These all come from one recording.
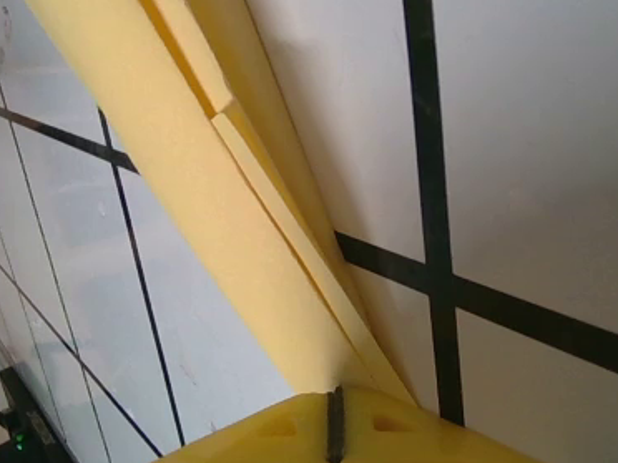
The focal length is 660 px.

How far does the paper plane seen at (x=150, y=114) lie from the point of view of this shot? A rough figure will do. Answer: 0.10 m
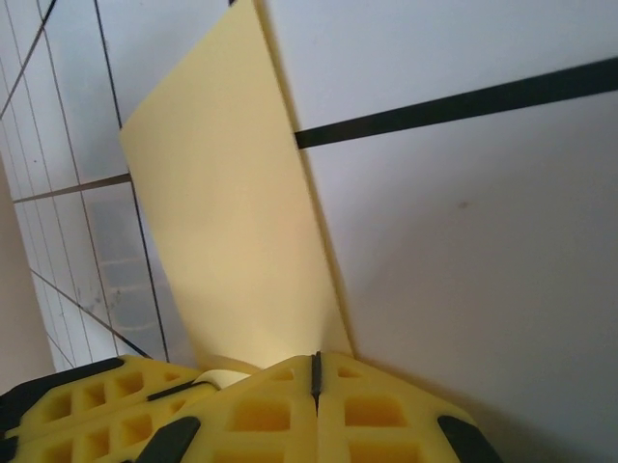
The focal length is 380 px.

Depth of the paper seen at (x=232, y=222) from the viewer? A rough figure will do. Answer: 0.12 m
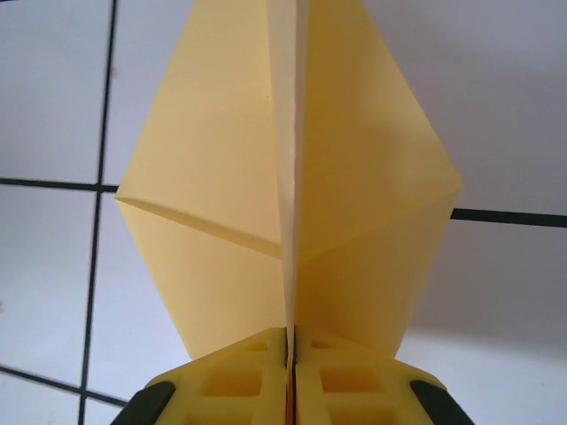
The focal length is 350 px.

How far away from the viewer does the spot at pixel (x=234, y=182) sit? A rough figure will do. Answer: 0.10 m
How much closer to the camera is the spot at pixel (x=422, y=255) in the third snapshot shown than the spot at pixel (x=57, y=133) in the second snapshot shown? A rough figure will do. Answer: 0.16 m
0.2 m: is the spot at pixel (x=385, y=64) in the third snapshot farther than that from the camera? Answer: no
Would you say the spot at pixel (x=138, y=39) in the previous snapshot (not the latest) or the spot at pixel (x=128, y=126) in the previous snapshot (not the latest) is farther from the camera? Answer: the spot at pixel (x=128, y=126) in the previous snapshot (not the latest)
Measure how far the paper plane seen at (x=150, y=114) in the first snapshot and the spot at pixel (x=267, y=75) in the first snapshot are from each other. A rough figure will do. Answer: 0.02 m
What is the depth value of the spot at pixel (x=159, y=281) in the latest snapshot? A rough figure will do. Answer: 0.12 m
